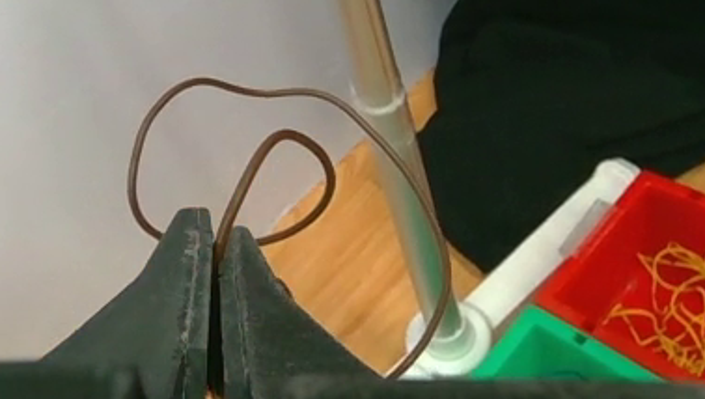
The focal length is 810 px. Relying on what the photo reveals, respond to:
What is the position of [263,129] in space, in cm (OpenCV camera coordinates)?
(-7.0, -5.5, 62.6)

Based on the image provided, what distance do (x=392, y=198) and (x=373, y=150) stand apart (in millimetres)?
38

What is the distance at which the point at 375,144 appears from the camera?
40.1cm

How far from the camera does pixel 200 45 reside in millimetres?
541

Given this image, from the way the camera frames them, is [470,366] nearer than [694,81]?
Yes

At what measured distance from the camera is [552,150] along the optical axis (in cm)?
61.6

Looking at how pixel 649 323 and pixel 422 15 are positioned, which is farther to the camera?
pixel 422 15

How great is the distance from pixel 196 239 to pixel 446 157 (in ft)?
1.76

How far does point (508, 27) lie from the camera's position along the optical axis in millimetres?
697

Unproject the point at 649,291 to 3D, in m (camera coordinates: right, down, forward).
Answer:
(0.186, 0.057, 0.555)

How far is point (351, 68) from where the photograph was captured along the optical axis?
0.36 meters

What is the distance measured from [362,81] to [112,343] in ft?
0.96

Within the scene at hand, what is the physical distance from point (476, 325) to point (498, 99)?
19.9 centimetres

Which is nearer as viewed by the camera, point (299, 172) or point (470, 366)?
point (470, 366)

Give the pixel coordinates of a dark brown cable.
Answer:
[250, 166]

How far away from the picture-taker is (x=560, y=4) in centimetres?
66.3

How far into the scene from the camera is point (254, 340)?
90 mm

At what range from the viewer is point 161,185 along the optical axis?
0.57 meters
